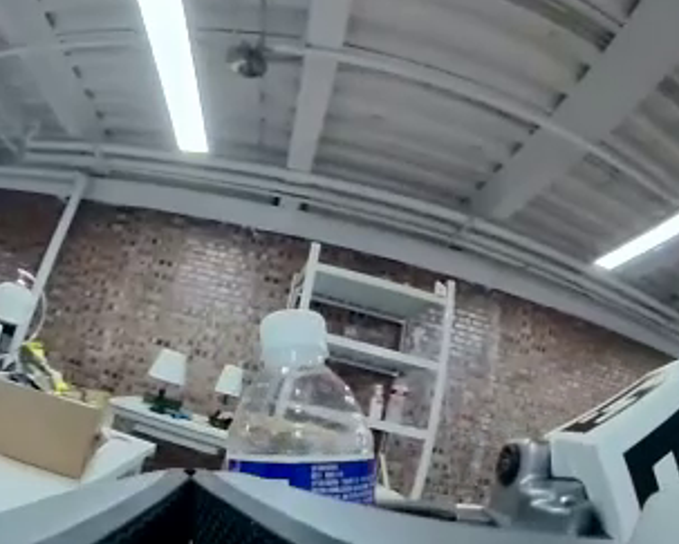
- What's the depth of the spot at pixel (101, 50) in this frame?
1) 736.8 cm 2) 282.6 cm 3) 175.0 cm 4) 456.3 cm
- 3)
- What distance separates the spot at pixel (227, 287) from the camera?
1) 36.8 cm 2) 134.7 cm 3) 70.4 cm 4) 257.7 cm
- 4)
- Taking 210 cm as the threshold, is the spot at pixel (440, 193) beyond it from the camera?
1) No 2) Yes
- 2)
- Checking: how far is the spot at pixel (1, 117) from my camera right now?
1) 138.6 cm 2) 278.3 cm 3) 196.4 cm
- 3)
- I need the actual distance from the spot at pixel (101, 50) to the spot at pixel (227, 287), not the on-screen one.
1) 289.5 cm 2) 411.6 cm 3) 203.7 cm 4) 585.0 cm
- 3)
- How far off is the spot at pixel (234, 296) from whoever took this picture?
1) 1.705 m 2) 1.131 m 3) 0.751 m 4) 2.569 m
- 4)
